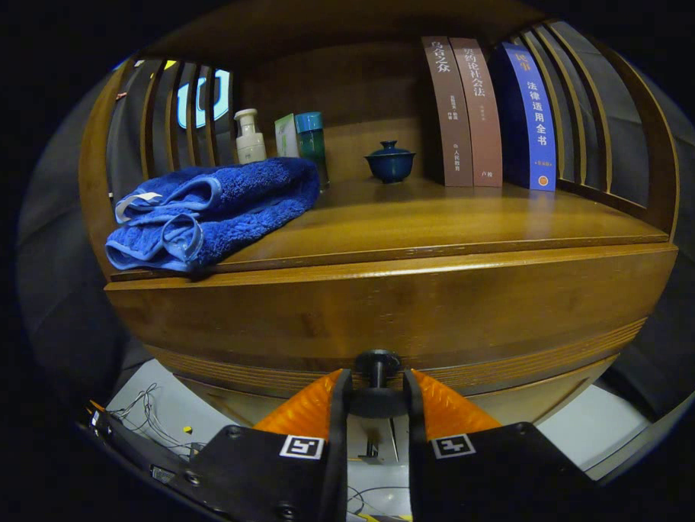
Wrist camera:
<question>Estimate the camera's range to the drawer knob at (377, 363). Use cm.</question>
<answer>12.3 centimeters</answer>
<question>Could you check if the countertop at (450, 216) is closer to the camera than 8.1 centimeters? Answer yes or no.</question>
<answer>no</answer>
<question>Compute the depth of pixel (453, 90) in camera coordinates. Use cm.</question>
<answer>20.4 centimeters</answer>
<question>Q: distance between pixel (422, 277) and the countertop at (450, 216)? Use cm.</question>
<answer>7.5 centimeters</answer>
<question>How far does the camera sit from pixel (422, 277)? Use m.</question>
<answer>0.103 meters</answer>
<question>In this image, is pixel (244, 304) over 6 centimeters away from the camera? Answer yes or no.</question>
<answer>yes</answer>
